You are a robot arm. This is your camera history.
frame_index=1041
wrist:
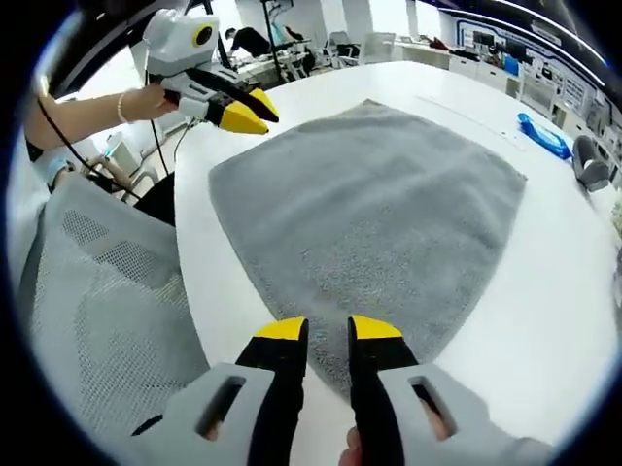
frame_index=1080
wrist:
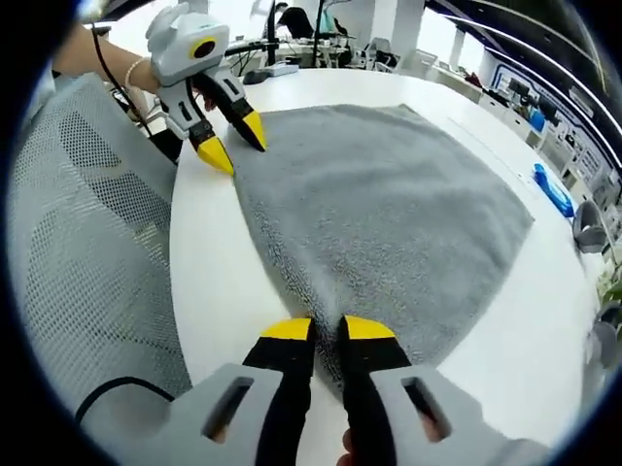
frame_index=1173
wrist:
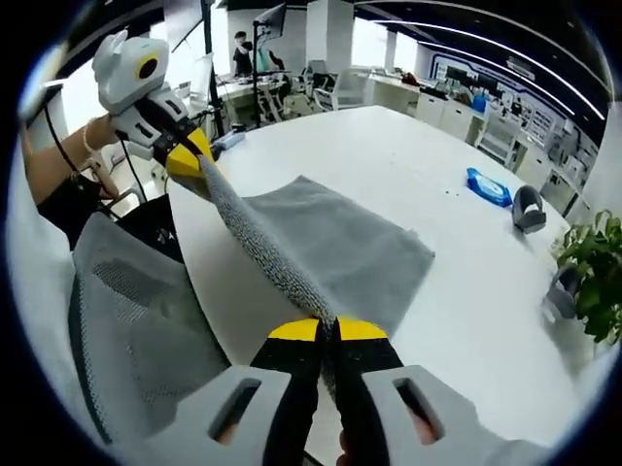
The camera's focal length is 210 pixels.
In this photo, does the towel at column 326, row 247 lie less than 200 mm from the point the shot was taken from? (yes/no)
no
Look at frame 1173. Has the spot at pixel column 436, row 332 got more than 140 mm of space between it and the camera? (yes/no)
yes
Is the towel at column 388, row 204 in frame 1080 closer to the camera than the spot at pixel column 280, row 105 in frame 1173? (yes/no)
yes
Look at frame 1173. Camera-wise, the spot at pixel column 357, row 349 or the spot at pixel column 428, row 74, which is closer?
the spot at pixel column 357, row 349
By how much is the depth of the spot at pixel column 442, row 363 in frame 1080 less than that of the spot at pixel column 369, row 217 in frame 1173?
289 mm
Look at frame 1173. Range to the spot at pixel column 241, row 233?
148 mm
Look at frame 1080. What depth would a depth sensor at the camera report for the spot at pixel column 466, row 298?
129 mm
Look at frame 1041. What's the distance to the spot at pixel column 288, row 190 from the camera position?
234 mm
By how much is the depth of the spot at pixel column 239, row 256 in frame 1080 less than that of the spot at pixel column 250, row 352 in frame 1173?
77 mm
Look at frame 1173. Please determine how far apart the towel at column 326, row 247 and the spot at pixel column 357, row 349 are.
265 mm
